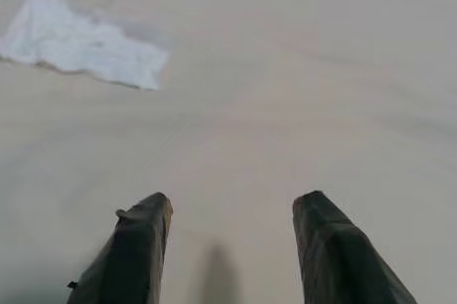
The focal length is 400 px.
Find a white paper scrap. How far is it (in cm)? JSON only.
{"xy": [74, 43], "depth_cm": 22.9}
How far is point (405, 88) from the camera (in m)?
0.245
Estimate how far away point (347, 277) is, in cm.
7.1
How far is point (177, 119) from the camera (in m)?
0.204
